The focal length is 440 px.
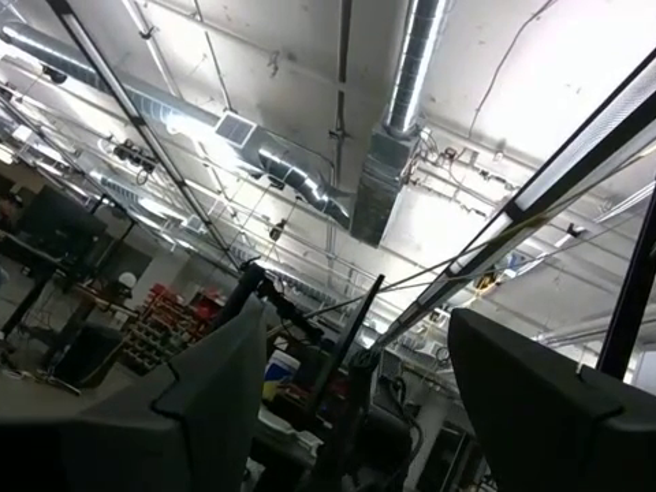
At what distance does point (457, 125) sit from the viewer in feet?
9.306

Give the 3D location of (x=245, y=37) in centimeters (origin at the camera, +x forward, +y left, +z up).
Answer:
(294.9, 55.4, 139.2)

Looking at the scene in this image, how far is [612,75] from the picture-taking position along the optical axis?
2.092 metres

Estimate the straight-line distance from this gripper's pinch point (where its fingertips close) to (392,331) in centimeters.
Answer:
448.3

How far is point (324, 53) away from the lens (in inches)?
107.92

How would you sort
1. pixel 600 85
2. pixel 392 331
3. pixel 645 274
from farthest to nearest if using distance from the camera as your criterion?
pixel 392 331 > pixel 600 85 > pixel 645 274

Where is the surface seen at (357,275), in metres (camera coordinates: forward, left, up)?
(5.517, -0.361, -0.367)

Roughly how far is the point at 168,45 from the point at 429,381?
3.922m

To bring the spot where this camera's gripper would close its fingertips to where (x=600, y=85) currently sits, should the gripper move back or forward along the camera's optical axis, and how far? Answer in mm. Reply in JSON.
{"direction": "forward", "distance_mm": 2050}

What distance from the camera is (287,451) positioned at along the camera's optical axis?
3.858 feet

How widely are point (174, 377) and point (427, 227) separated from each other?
3.999 meters

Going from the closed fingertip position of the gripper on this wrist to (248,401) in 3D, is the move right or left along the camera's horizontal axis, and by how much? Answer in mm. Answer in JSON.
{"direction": "left", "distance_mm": 24}

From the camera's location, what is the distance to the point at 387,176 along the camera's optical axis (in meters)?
3.092

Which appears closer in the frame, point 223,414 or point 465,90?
point 223,414

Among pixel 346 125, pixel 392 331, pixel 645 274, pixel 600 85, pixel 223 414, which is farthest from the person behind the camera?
pixel 392 331

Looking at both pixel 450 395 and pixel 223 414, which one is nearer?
pixel 223 414

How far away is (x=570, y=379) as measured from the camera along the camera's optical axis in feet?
0.226

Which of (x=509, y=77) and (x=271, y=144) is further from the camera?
(x=271, y=144)

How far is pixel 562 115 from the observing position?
7.873 ft

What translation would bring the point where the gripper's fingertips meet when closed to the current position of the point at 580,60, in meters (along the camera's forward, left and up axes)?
(1.993, -1.181, 0.894)

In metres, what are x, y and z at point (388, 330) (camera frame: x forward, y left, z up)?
(4.576, -0.625, -0.869)

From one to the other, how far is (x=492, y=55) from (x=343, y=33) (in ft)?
2.713

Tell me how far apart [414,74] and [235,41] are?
148.4 cm

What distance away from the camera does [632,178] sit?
8.622ft

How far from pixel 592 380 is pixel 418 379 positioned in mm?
4955

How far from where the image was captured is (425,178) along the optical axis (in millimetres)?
3431

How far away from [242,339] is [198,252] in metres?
5.261
